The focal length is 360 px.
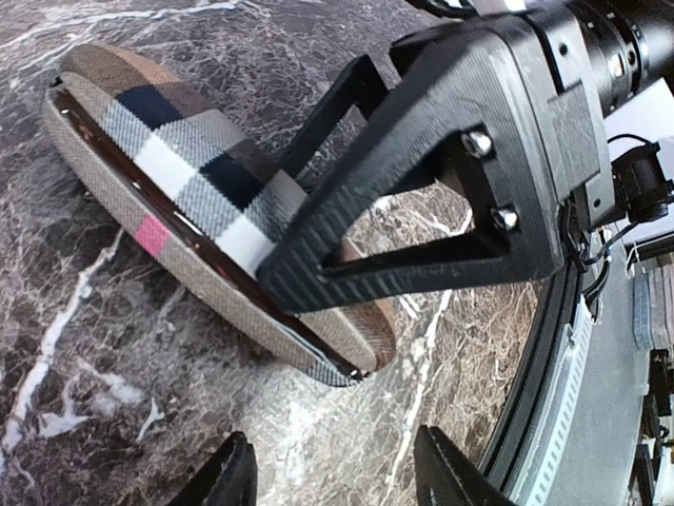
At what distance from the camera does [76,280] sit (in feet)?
0.369

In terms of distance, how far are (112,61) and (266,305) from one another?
89mm

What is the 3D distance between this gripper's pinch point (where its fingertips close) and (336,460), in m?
0.071

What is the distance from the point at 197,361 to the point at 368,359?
67 mm

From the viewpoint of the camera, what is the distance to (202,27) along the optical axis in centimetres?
17.0

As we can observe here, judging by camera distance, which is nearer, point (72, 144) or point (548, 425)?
point (72, 144)

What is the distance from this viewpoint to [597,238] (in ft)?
1.446

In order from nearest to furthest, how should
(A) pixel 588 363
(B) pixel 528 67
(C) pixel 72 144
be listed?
(B) pixel 528 67
(C) pixel 72 144
(A) pixel 588 363

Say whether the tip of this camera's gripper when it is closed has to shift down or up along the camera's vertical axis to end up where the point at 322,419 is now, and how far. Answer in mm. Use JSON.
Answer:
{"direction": "down", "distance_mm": 20}

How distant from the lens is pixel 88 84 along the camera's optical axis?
8.0 centimetres

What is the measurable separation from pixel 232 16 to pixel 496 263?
0.670ft

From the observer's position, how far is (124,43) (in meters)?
0.142

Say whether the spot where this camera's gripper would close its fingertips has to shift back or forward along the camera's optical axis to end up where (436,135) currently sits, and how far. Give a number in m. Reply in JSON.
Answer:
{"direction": "back", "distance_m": 0.021}

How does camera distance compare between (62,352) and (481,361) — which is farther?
(481,361)

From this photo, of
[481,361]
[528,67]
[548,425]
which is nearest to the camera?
[528,67]

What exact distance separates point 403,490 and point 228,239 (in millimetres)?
163

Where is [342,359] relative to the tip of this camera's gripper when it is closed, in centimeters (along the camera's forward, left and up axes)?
(1.8, -0.2, 2.1)

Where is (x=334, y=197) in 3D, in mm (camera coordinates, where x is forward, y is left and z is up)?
(82, -2, 13)

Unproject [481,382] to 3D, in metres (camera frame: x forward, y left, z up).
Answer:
(0.216, -0.103, -0.085)

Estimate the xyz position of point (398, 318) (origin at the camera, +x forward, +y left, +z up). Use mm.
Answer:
(190, -38, -35)

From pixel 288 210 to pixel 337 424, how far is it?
104mm

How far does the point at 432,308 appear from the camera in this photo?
206 mm

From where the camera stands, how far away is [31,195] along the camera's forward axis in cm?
10.8

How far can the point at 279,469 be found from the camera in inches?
5.31

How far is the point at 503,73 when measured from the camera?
6.2cm

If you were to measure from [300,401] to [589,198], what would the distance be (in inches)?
5.28

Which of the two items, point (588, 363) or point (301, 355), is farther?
point (588, 363)
